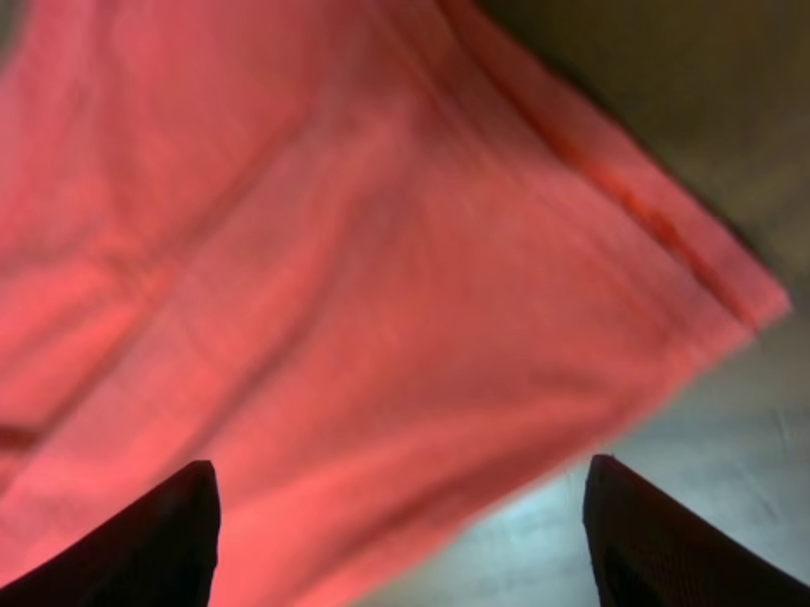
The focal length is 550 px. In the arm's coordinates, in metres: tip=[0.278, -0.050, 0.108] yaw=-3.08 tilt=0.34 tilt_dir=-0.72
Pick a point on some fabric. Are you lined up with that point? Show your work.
Fabric: at (295, 252)
Going straight down, the gripper lands at: (476, 335)
Offset right in the image: about -0.073 m
Offset up in the image: about 0.030 m
Image right, in the arm's axes = (cos(yaw), sin(yaw)) = (cos(-3.08), sin(-3.08)) = (-0.998, -0.062)
Image up, in the arm's axes = (-sin(yaw), cos(yaw)) = (0.062, -0.998)
Move = offset right * image right + offset up * image up = -0.073 * (-0.998, -0.062) + 0.030 * (0.062, -0.998) = (0.075, -0.025) m
Target = tip + move = (0.278, -0.050) + (0.075, -0.025) = (0.353, -0.075) m
Distance to move = sqrt(0.075^2 + (-0.025)^2) = 0.079 m
Lined up (within 0.02 m)? 0.079 >= 0.02, so no
